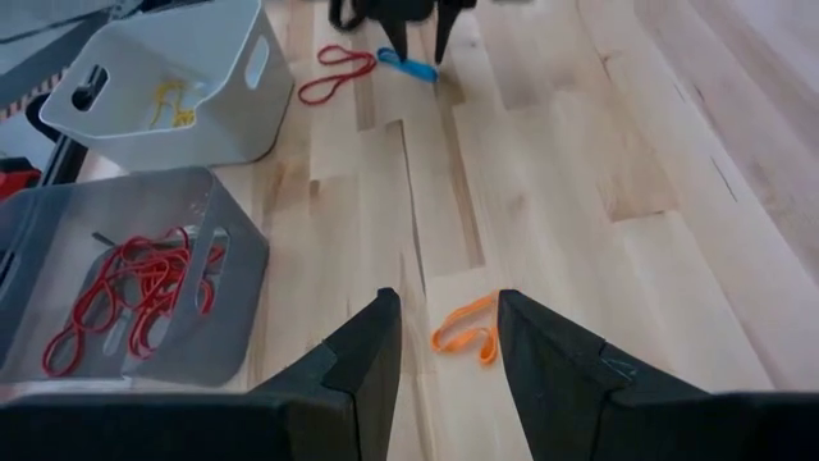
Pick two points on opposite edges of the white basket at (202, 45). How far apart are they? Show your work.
True span ≈ 21.8 cm
Edge pixels: (48, 97), (291, 76)
Span in pixels = sqrt((291 - 48)^2 + (97 - 76)^2) = 244 px
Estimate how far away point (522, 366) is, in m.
0.088
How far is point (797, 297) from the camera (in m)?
0.230
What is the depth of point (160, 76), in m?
0.460
